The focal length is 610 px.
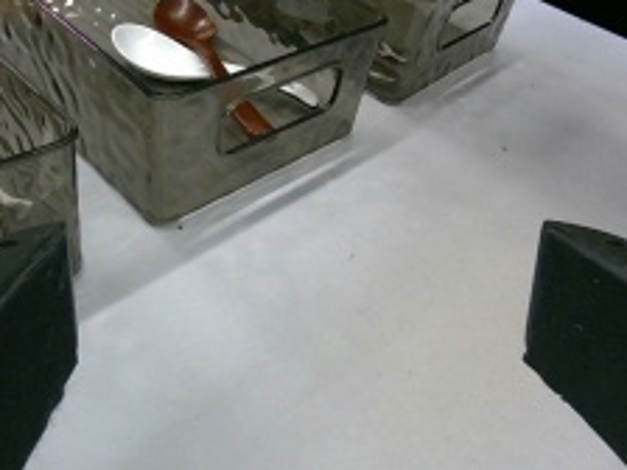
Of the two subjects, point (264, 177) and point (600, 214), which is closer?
point (264, 177)

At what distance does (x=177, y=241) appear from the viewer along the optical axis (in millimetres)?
288

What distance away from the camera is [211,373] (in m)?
0.24

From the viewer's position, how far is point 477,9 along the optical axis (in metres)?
0.43

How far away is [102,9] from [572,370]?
0.44 meters

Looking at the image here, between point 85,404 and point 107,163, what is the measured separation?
0.412 feet

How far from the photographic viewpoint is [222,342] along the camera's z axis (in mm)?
254

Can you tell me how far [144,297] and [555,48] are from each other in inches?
16.53

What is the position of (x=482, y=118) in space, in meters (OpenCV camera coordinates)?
(0.113, -0.079, 0.421)

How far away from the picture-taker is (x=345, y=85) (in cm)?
33.3

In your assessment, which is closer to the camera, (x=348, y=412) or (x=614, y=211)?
(x=348, y=412)

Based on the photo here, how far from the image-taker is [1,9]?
0.31 meters

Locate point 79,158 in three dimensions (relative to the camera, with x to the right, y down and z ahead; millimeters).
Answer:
(-126, -42, 316)

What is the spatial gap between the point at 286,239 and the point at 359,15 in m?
0.13

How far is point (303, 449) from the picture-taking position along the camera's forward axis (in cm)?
22.9

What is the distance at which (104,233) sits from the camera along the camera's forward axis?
28.3cm

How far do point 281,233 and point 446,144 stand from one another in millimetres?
143

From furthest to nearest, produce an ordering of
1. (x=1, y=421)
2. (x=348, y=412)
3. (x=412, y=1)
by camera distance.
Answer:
(x=412, y=1) > (x=348, y=412) > (x=1, y=421)

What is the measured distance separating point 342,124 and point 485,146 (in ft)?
0.33

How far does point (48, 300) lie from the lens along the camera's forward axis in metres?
0.09

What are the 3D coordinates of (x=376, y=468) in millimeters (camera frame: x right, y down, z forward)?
(22, 86, 229)

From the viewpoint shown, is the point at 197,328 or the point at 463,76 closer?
the point at 197,328

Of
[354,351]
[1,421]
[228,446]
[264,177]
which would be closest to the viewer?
[1,421]
